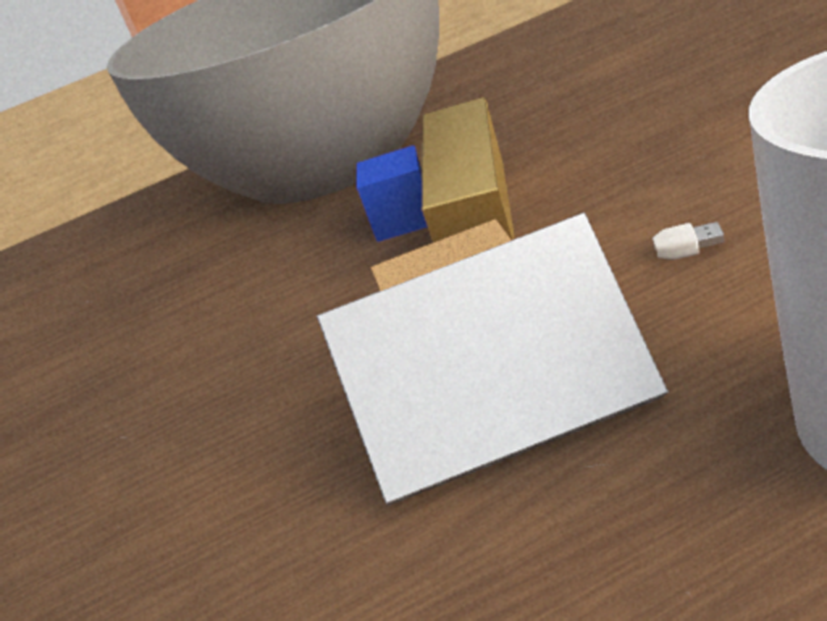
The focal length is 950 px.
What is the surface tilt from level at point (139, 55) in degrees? About 88°.
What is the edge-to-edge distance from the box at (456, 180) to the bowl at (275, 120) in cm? About 2.1 cm.
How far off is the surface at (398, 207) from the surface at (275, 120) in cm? About 8.8 cm.
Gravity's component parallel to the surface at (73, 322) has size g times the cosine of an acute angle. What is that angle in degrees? About 90°.
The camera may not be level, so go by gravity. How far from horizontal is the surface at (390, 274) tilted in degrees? About 0°.
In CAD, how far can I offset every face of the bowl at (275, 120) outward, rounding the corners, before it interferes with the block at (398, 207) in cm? About 2.3 cm.
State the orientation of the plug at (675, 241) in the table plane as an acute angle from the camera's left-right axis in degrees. About 2°.
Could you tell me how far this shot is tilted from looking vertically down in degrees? About 59°.
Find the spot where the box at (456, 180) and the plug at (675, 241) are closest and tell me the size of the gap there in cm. About 6.8 cm.
